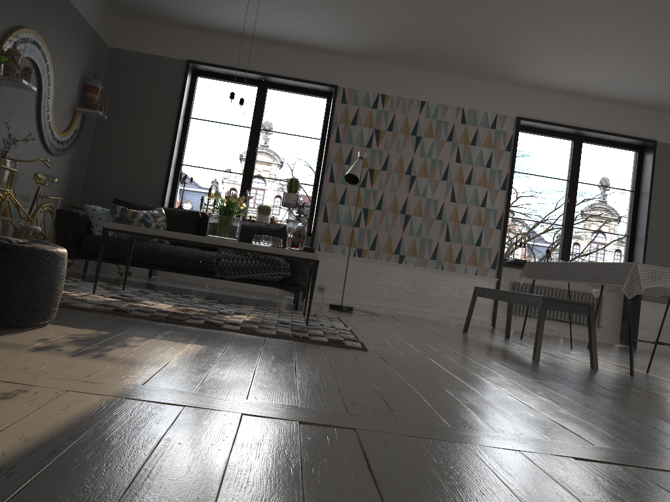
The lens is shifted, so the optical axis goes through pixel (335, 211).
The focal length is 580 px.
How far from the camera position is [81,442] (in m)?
1.20

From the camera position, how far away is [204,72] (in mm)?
7163

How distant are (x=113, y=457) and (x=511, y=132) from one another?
22.2 ft

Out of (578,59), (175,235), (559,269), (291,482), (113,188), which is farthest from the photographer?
(113,188)

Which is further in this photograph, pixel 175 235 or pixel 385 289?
pixel 385 289

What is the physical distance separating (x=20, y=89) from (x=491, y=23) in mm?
4352

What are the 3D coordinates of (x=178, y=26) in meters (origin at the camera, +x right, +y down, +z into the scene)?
(-1.87, -2.22, 6.93)

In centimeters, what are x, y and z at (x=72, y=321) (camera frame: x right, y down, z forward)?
(-123, 52, 271)

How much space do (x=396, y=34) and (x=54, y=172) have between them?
3855 mm

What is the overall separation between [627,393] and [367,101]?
4.75 metres

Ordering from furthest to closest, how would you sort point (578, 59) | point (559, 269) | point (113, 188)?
point (113, 188) → point (578, 59) → point (559, 269)

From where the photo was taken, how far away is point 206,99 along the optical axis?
125 feet

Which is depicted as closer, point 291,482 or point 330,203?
point 291,482

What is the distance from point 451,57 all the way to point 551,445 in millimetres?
5492

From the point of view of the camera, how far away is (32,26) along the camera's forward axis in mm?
5029

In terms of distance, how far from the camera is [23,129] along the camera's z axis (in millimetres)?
5166

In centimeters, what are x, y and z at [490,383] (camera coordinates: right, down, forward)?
(74, 82, 277)

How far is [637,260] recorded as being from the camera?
7.27 metres

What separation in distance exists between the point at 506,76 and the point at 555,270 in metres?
2.76

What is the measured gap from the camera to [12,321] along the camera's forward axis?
2284 millimetres

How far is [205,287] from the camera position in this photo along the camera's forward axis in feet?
20.9

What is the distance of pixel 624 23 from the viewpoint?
17.1ft

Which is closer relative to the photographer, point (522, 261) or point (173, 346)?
point (173, 346)
